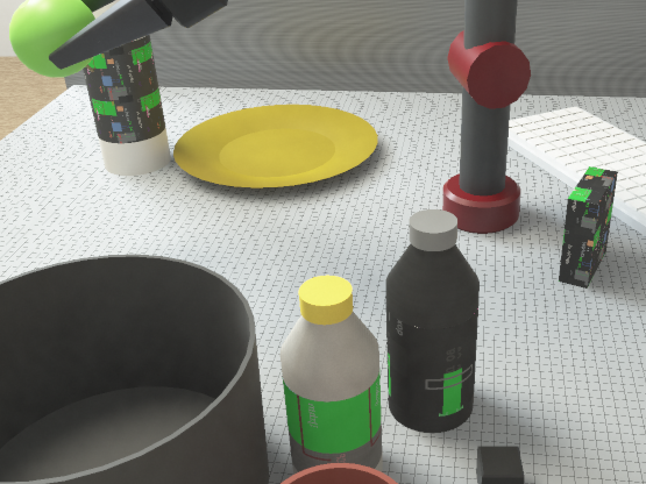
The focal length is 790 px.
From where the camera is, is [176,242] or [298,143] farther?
[298,143]

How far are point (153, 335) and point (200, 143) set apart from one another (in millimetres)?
427

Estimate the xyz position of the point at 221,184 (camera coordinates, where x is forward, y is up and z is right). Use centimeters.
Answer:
(84.1, 6.1, -10.7)

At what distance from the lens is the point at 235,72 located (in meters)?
1.131

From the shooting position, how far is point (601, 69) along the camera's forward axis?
102.7 cm

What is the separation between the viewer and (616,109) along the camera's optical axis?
1.004m

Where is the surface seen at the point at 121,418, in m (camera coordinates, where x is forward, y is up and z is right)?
(0.562, -0.124, -0.141)

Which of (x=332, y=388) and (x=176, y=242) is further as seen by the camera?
(x=176, y=242)

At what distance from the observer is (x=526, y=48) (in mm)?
1033

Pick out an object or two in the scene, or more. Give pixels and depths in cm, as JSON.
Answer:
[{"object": "plate", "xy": [275, 146], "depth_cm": 95.2}, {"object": "pot", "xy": [82, 401], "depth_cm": 58.0}, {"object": "bottle", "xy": [332, 381], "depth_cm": 43.9}, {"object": "block", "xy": [499, 475], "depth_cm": 46.5}]

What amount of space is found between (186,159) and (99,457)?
442 mm

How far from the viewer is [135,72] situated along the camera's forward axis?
0.858 meters

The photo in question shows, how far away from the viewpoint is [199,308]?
536 mm

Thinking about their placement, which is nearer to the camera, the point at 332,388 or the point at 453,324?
the point at 332,388

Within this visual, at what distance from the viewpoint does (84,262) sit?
1.755 ft

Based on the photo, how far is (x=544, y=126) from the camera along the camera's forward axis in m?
0.928

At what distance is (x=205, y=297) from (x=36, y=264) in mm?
298

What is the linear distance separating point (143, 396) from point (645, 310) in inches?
15.88
